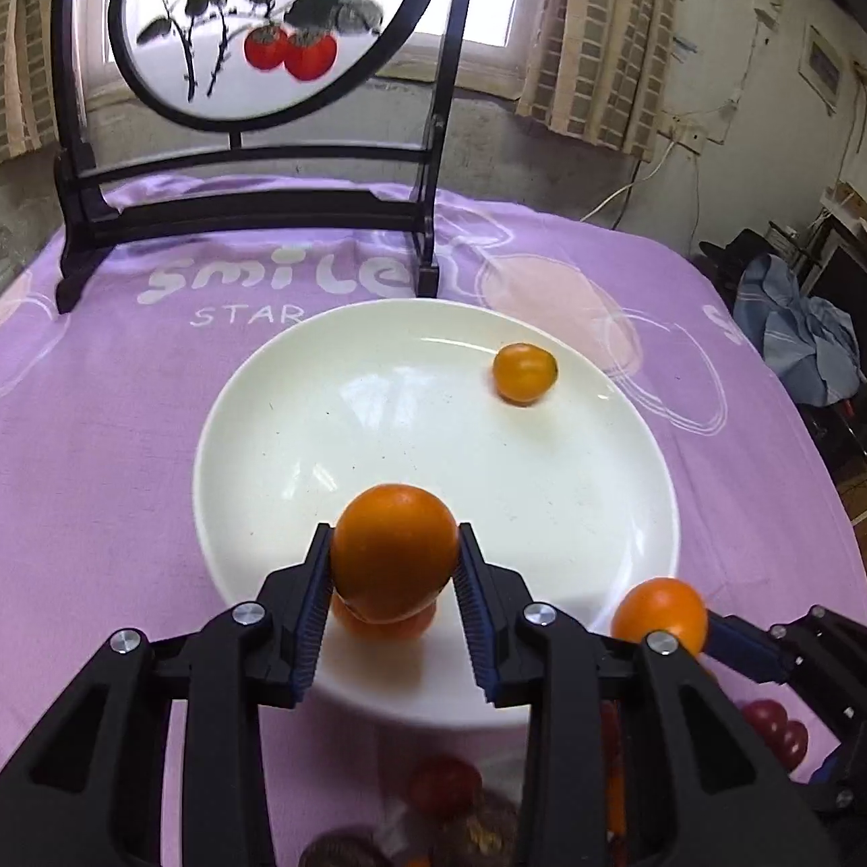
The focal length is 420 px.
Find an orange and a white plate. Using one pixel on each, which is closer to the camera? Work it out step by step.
Orange: pixel (396, 536), depth ≈ 9.9 cm
White plate: pixel (363, 396), depth ≈ 25.1 cm
Depths: 9.9 < 25.1
Answer: orange
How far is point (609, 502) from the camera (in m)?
0.22
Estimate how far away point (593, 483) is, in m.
0.23
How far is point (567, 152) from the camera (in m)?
0.78
